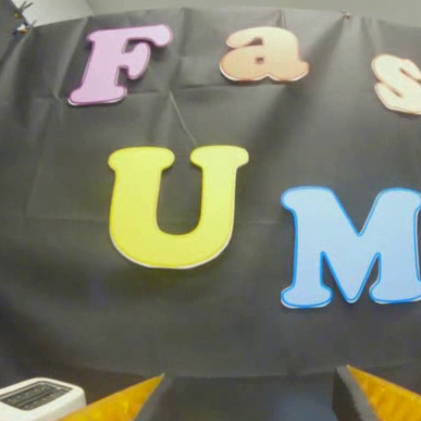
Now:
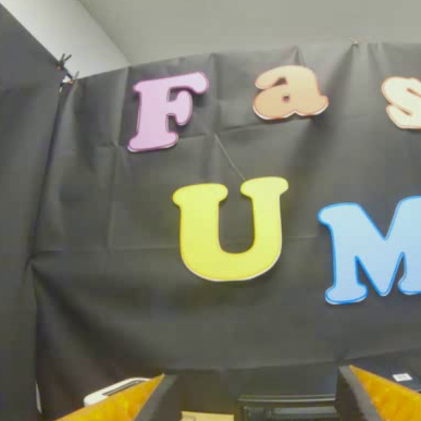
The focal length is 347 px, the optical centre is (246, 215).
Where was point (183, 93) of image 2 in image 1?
[141, 45]
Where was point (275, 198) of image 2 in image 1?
[232, 172]
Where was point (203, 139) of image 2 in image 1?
[156, 97]
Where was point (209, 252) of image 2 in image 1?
[143, 230]
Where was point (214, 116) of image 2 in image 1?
[173, 73]
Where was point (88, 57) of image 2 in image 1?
[51, 7]
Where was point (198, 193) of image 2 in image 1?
[139, 156]
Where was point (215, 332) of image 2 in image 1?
[141, 330]
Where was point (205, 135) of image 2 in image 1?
[158, 92]
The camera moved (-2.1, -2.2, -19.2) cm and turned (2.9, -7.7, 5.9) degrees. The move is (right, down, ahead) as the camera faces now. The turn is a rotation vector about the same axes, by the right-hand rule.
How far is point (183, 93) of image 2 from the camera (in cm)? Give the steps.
Match in image 1: (141, 45)
Lens distortion: too large to triangulate
Depth by eye ~ 126.5 cm
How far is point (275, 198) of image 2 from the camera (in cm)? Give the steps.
Match in image 1: (232, 172)
Lens distortion: too large to triangulate
Depth by eye ~ 104.1 cm
